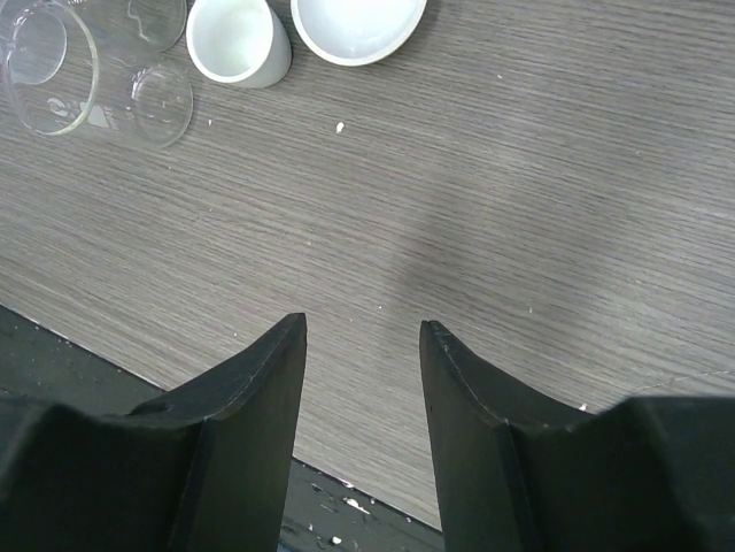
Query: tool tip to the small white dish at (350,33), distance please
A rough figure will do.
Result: The fingertips are 0.15 m from the small white dish at (350,33).
